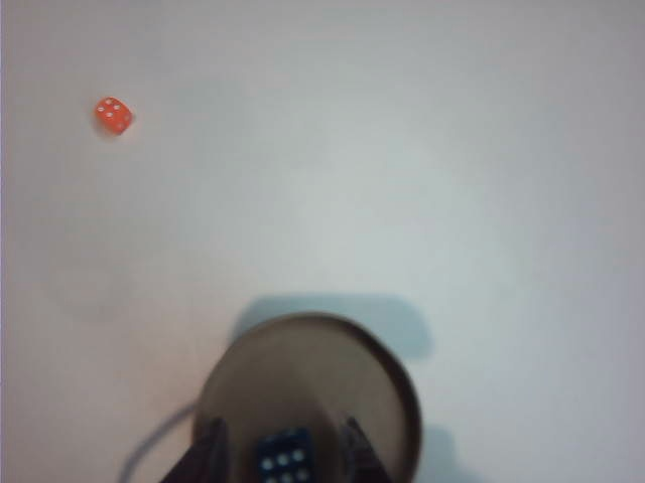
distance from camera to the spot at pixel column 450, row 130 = 24 centimetres.
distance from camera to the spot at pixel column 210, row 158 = 22 centimetres.
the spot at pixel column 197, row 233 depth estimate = 21 centimetres.
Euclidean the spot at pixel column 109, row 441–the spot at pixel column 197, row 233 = 9 centimetres.
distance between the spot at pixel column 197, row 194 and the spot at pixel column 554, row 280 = 17 centimetres.
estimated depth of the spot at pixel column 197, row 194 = 21 centimetres.
